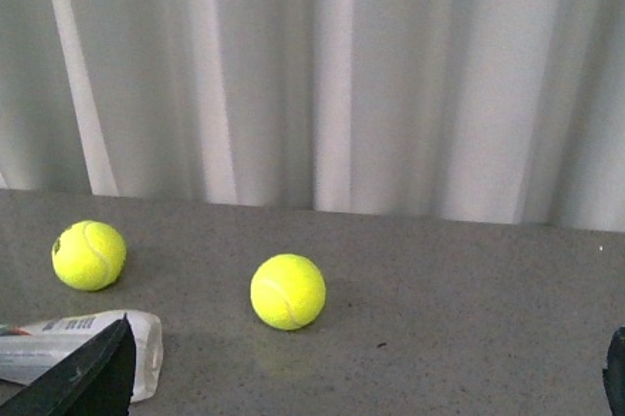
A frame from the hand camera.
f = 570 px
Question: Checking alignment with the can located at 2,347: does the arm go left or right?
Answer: left

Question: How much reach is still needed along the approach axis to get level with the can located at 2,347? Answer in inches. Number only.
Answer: 8.7

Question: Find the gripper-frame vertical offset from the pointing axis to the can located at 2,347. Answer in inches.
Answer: down 8.4

